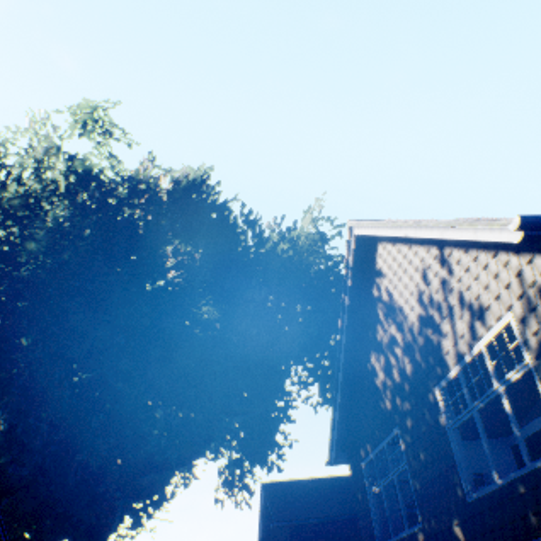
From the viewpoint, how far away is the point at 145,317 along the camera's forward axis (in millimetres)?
25855

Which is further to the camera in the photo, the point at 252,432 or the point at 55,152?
the point at 252,432

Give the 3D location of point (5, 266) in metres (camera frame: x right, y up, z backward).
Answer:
(-13.03, 0.18, -27.32)

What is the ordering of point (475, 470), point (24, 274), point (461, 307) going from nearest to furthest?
point (461, 307) < point (475, 470) < point (24, 274)

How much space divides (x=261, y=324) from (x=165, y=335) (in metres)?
6.15

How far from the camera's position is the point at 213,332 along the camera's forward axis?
32519 mm

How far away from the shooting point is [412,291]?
11.3 metres

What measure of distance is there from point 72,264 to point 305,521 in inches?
625

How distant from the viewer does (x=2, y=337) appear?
24.7 m

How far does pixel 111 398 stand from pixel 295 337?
1022 centimetres

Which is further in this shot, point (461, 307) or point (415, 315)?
point (415, 315)

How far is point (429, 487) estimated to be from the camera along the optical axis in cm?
1056

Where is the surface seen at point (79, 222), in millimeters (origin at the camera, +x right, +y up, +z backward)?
(-9897, 2482, -28572)

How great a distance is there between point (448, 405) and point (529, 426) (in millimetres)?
6935

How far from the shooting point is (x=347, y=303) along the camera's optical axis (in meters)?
14.1

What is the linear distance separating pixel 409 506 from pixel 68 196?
2388 cm

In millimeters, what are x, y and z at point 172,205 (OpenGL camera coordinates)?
(-5775, 3852, -32528)

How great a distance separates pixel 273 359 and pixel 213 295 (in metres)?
6.06

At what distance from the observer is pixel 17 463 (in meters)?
27.1

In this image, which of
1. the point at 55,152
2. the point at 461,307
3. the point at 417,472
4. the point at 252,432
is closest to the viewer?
the point at 461,307

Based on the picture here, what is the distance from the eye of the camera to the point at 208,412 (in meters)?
29.1

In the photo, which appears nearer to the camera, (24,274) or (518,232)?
(518,232)

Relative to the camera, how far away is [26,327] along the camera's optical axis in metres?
28.8
